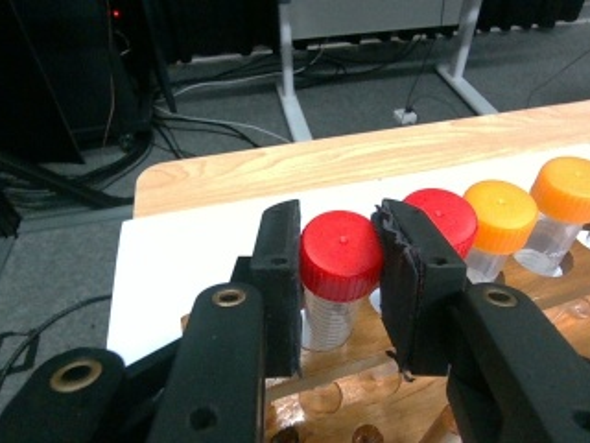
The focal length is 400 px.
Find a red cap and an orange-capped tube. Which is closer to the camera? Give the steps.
Red cap: at (342, 259), depth ~ 8.2 cm
Orange-capped tube: at (502, 203), depth ~ 11.5 cm
Comparison: 8.2 < 11.5
Closer to the camera: red cap
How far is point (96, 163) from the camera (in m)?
1.350
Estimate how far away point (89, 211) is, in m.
1.222
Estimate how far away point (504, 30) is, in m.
2.111
